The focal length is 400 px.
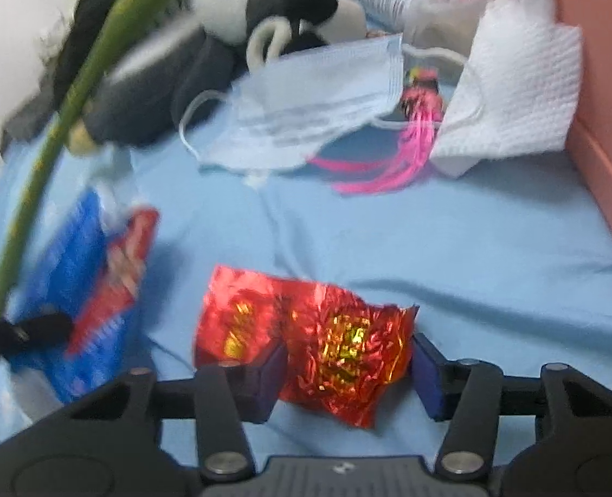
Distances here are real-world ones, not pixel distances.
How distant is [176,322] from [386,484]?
0.636 feet

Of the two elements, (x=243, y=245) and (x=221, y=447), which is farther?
(x=243, y=245)

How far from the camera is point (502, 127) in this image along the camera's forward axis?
172 mm

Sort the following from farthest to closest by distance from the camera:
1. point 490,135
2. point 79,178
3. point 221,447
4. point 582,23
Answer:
1. point 79,178
2. point 490,135
3. point 582,23
4. point 221,447

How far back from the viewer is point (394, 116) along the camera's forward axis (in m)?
0.234

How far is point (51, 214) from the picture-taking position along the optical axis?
43.1 centimetres

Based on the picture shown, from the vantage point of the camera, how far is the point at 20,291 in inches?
13.92

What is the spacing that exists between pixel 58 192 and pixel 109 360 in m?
0.373

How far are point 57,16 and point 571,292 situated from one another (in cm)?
215.5

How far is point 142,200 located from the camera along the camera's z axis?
1.108 feet

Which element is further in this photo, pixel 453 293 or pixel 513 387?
pixel 453 293

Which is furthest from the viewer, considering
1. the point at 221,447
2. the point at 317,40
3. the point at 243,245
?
the point at 317,40

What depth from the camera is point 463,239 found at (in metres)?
0.185

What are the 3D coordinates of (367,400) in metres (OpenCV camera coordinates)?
(0.020, 0.052, 0.130)

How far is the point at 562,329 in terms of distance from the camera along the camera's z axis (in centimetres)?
13.4

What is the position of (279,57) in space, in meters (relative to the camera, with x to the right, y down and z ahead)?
(-0.024, -0.153, 0.299)

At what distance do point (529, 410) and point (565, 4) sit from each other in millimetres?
160

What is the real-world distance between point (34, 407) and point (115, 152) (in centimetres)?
33.3

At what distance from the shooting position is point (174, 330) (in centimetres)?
22.0

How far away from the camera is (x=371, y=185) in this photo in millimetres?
230

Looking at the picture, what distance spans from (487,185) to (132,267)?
203mm

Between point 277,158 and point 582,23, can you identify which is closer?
point 582,23

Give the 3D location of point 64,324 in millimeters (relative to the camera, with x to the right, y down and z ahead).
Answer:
(-138, 42, 196)
